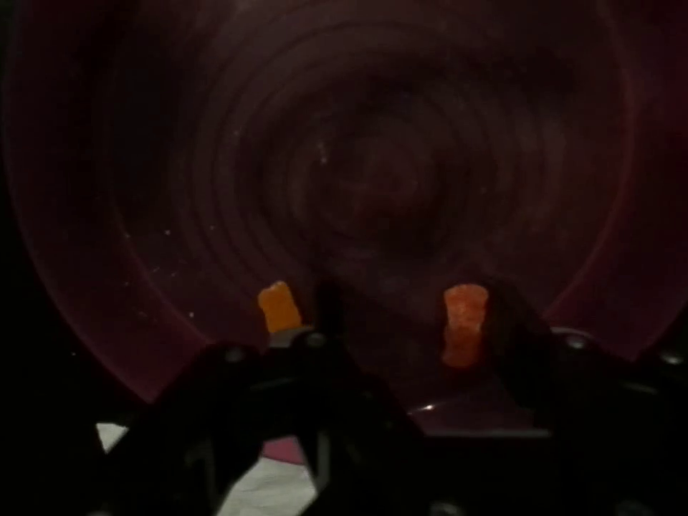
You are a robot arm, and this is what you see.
<question>Depth estimate for the purple plate at column 367, row 108, please. Round it.</question>
<answer>approx. 0.15 metres</answer>
<question>Checking: how far is the spot at column 186, row 97 from my camera right now? Round it.</question>
<answer>approx. 0.14 metres</answer>
<question>What's the range from the camera to the spot at column 597, row 163? Round it.</question>
<answer>approx. 0.15 metres</answer>
